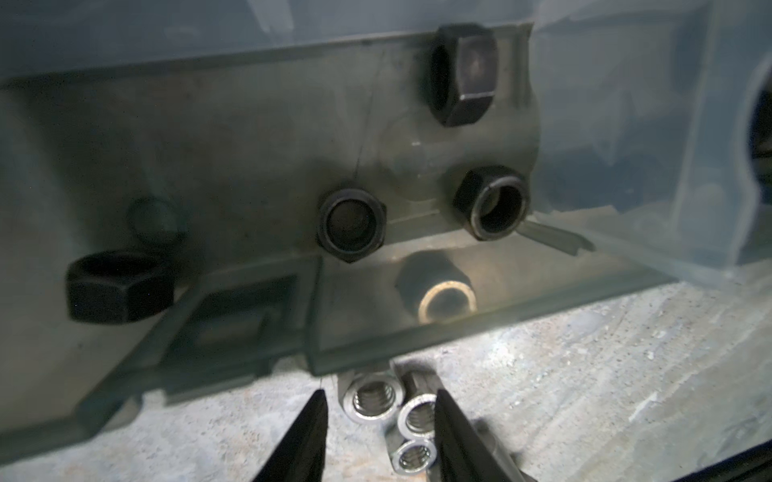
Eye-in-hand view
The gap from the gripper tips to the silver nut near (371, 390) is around 2 cm.
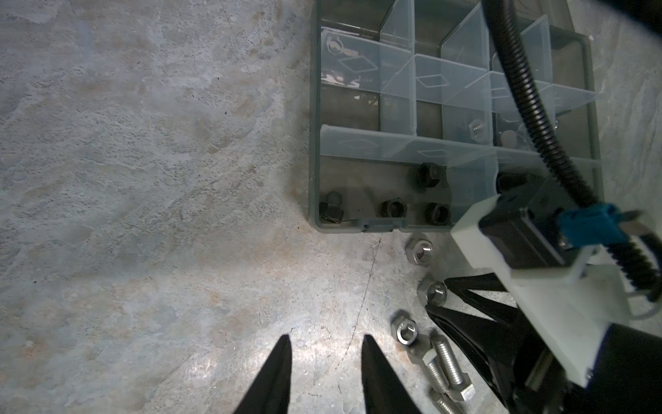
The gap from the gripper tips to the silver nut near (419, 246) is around 17 cm.
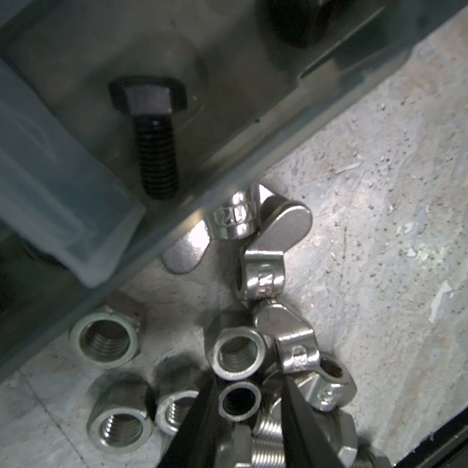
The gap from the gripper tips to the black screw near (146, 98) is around 9 cm.
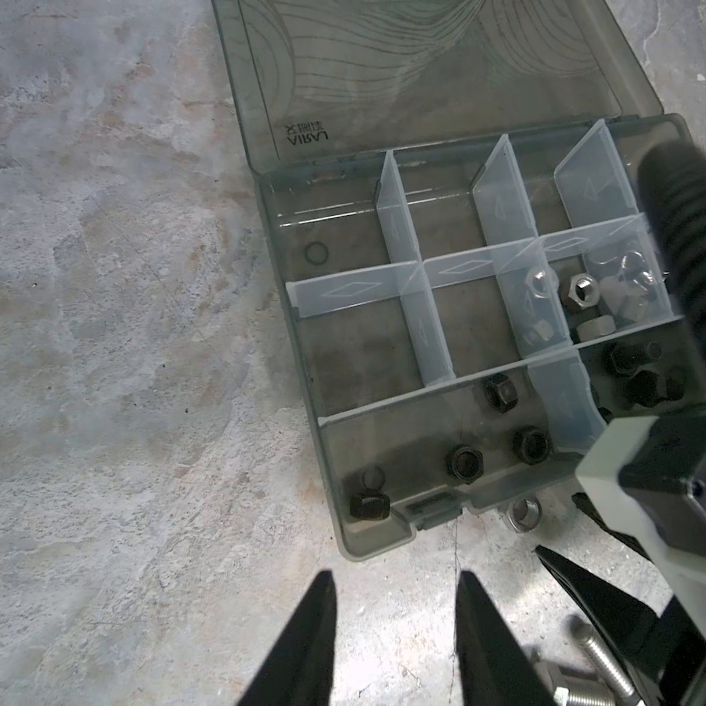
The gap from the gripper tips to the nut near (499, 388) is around 17 cm.
